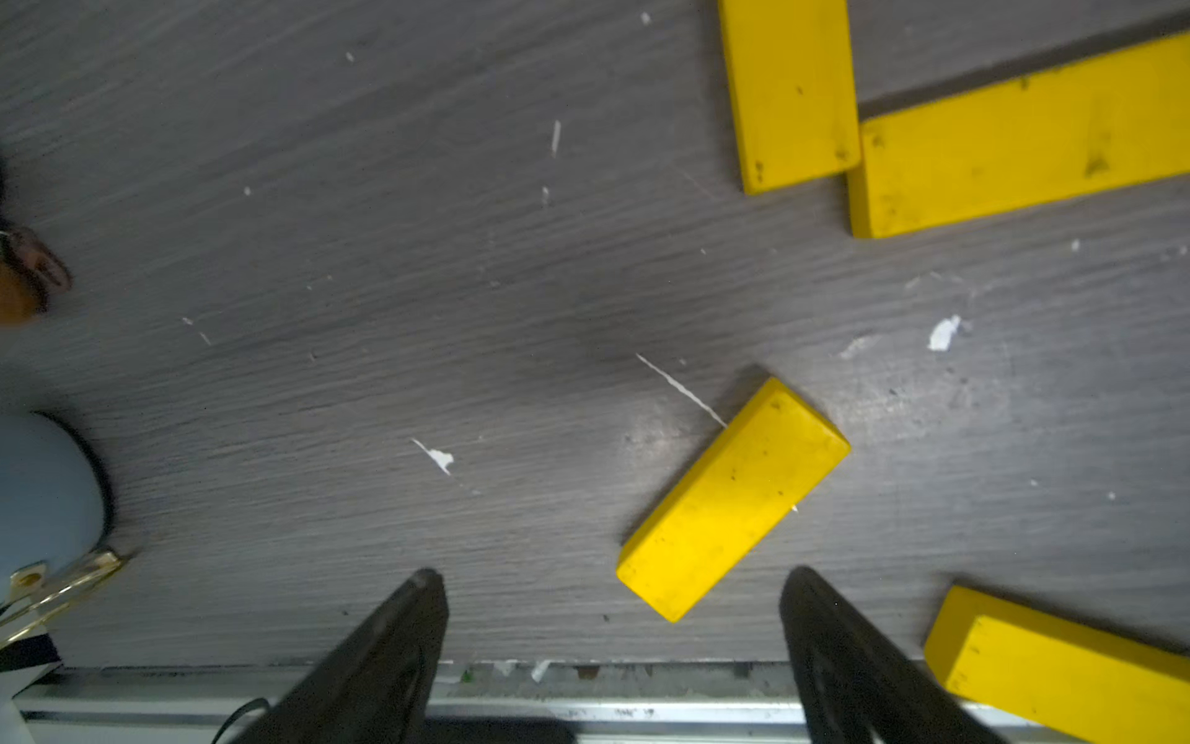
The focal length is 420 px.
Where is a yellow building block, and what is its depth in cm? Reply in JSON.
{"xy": [778, 447], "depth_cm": 13.0}
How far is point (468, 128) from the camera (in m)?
0.14
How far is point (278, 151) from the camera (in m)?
0.16
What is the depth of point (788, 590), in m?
0.09
